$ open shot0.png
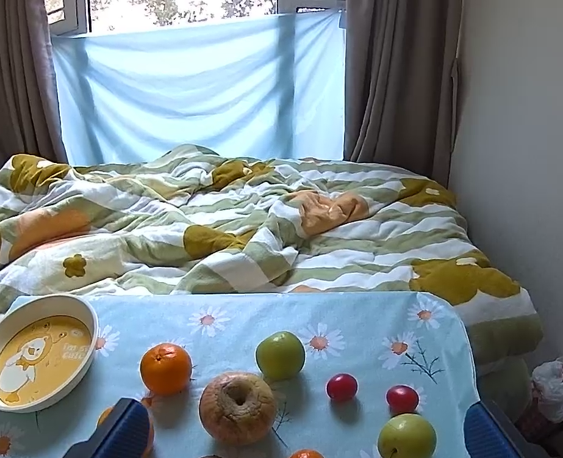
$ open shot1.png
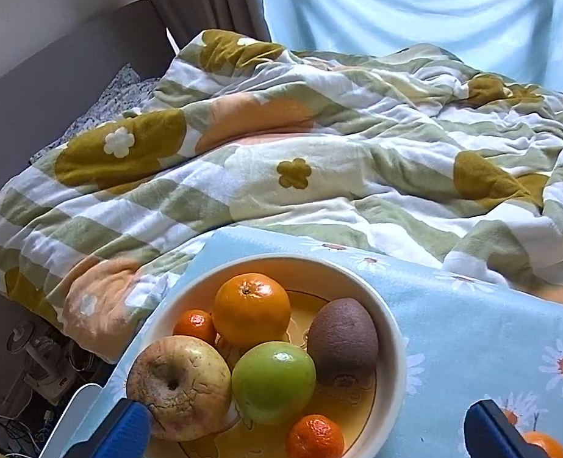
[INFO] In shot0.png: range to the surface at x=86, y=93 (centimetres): 151.7
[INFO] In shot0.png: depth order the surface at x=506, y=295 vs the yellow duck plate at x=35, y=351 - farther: surface at x=506, y=295
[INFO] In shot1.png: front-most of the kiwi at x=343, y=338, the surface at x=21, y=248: kiwi at x=343, y=338
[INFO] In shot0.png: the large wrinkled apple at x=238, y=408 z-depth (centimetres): 30.1
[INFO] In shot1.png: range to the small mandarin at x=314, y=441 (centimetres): 19.2
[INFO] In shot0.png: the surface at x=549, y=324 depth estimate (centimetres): 75.6
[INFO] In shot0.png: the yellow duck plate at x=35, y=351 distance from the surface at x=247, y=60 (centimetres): 142.0
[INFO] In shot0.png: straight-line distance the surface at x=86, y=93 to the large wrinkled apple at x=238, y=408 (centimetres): 171.0
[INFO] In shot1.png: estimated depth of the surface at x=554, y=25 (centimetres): 91.9
